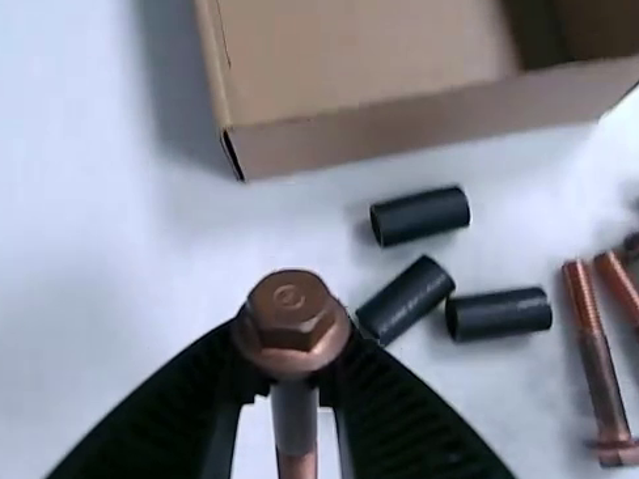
3D distance between the surface at <282, 337> and the surface at <287, 285> ... 1 centimetre
the copper bolt at pixel <288, 313> distance from lens ... 11 centimetres
the surface at <276, 54> depth from viewpoint ... 25 centimetres
the surface at <287, 285>/the surface at <528, 452> closer to camera ... the surface at <287, 285>
measured distance the copper bolt at pixel <288, 313> to the surface at <528, 452> ... 15 centimetres
